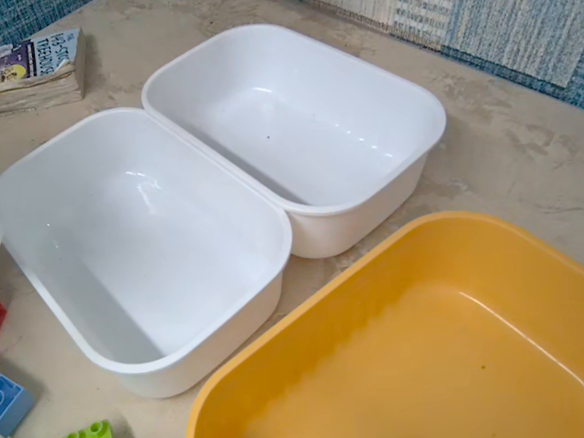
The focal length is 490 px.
Farther one, point (x=237, y=307) or point (x=55, y=233)? Point (x=55, y=233)
What depth does the camera see point (x=80, y=72) at? 0.573 m
By what amount is point (x=330, y=17) deeper than point (x=403, y=276)? 0.322 m
What is the depth value of point (x=360, y=320)? 0.347 m
Estimate depth: point (x=281, y=159). 0.476 m
In three-dimensional space, how far apart are point (x=80, y=72) and point (x=55, y=233)? 0.230 m
